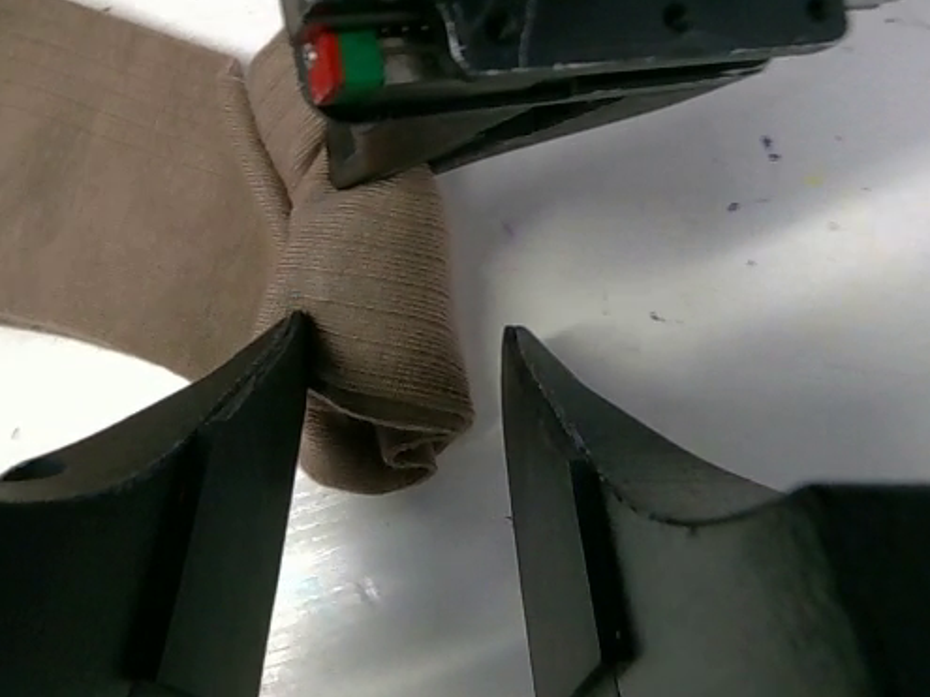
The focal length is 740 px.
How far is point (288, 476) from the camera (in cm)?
13.0
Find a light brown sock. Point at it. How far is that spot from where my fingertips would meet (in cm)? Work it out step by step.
Where the fingertips would meet: at (403, 340), depth ≈ 14.9 cm
Light brown sock: at (62, 168), depth ≈ 18.9 cm
Forward = object depth − fingertip depth = 18.9 − 14.9 = 4.0 cm
Right of the fingertips ≈ -9.0 cm
Down from the fingertips ≈ -4.0 cm
Distance = √(forward² + right² + down²) = √(4.0² + (-9.0)² + (-4.0)²) = 10.6 cm
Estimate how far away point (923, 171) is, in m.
0.16
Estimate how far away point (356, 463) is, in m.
0.15
